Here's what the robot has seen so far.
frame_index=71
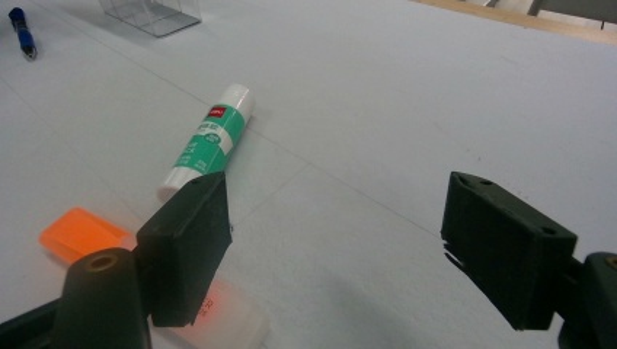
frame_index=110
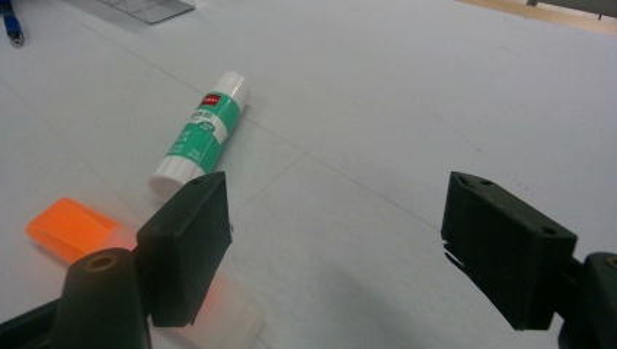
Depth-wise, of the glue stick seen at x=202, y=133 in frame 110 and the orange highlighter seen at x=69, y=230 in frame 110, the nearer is the orange highlighter.
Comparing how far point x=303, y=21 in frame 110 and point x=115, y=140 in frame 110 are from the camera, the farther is point x=303, y=21 in frame 110.
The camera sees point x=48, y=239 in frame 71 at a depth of 0.151 meters.
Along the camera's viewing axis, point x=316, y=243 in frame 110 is 0.155 meters out.
